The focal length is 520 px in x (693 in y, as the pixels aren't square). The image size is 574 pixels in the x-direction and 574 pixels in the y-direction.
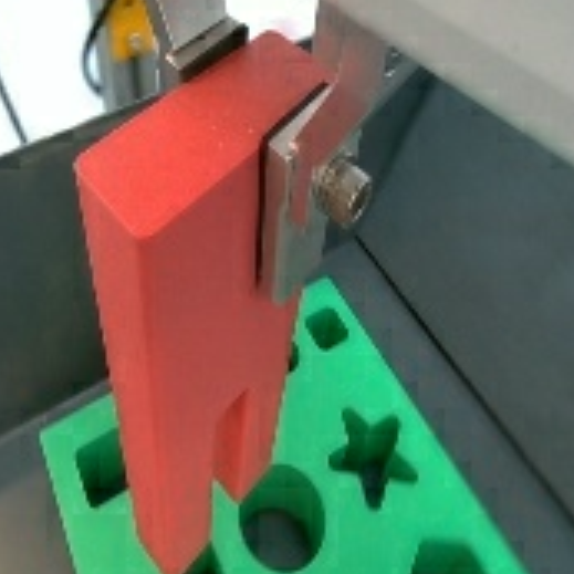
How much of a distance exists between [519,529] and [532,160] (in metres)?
0.209

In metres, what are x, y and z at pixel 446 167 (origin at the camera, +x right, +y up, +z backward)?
(0.135, 0.076, -0.468)

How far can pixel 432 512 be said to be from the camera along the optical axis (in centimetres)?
32.4

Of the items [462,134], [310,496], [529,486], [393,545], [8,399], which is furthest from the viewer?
[462,134]

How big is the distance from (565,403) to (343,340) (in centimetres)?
16.2

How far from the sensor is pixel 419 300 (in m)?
0.468

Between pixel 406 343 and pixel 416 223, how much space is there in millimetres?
82

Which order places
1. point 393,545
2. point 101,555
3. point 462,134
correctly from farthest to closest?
1. point 462,134
2. point 393,545
3. point 101,555

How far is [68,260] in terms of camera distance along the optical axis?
0.348 m

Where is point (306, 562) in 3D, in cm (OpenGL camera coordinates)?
(1.3, -13.9, -34.4)

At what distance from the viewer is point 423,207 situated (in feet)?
1.564

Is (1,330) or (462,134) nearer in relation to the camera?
(1,330)

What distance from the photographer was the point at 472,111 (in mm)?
462

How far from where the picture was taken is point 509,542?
0.374 meters

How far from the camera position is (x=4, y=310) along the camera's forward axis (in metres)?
0.331

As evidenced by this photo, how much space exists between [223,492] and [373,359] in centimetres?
13.2

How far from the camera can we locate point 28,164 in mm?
312

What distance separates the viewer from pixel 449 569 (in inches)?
13.18

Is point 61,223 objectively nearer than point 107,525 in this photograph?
No

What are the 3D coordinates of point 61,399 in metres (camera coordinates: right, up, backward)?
(-0.175, -0.066, -0.381)

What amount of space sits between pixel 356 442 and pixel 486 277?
0.158 m

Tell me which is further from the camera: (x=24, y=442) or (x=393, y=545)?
(x=24, y=442)

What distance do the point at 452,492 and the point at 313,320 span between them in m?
0.133
